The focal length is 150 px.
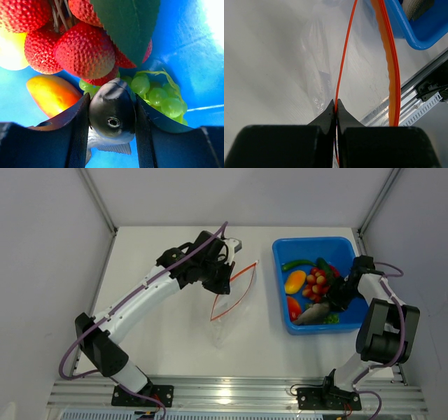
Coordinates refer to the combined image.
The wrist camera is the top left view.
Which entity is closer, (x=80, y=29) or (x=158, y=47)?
(x=80, y=29)

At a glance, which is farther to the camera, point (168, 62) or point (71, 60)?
point (168, 62)

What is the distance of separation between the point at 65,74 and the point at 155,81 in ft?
0.405

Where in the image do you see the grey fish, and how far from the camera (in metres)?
(111, 115), 0.106 metres

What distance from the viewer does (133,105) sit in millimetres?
113

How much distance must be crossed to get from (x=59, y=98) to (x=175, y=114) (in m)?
0.145

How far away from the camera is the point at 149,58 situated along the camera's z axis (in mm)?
154

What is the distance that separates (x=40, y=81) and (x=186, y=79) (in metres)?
0.184

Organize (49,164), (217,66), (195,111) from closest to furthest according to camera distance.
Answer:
(49,164), (217,66), (195,111)

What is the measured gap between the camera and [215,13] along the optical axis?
0.113 metres

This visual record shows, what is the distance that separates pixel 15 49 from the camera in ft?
0.567

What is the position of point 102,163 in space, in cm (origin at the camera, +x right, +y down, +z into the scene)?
(-1.5, 11.7, 22.3)

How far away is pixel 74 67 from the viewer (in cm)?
10.1

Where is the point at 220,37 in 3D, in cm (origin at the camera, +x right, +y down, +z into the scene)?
(9.0, -3.8, 12.3)

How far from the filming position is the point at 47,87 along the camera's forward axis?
202 mm

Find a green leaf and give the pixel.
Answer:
(130,23)

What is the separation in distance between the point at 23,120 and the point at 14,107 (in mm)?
22

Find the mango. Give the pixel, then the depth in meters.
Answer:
(51,93), 0.202 meters

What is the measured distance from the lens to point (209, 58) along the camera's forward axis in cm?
13.7

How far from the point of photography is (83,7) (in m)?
0.091

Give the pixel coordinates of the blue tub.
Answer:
[195,49]

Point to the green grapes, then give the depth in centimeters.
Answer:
(163, 99), 14.8 centimeters
